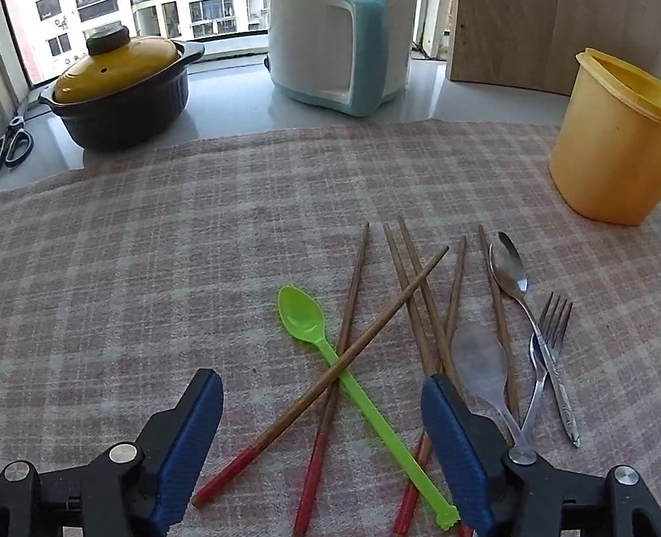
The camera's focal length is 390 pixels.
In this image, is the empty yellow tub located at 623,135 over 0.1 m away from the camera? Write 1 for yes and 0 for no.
1

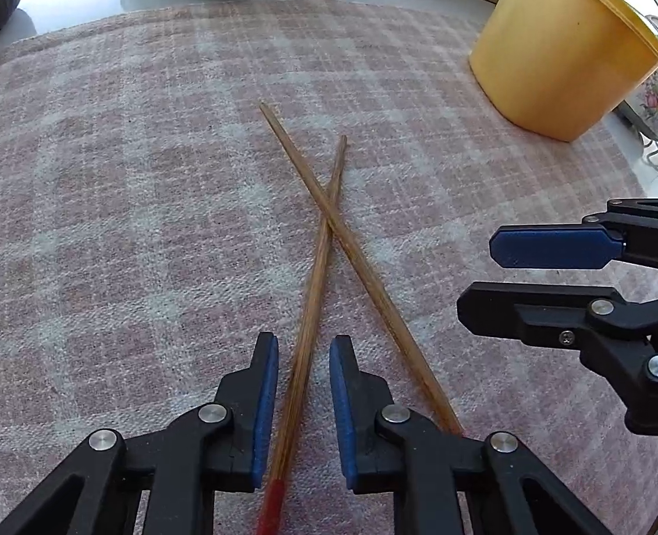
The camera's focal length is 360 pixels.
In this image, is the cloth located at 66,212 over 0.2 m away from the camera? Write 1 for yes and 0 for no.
0

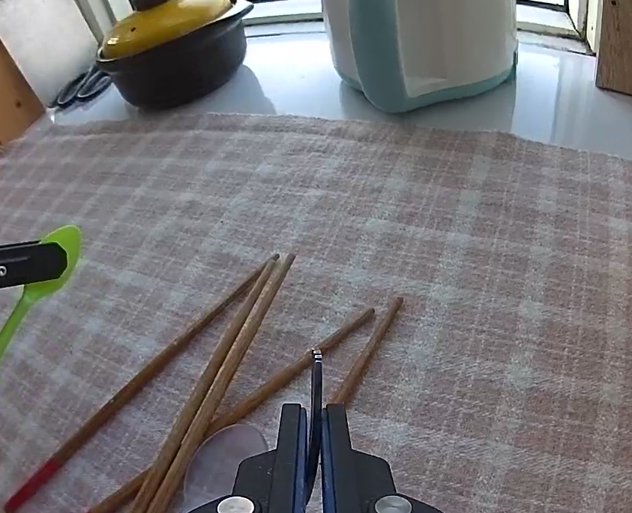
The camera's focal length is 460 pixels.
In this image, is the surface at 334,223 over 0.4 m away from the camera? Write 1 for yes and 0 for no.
0

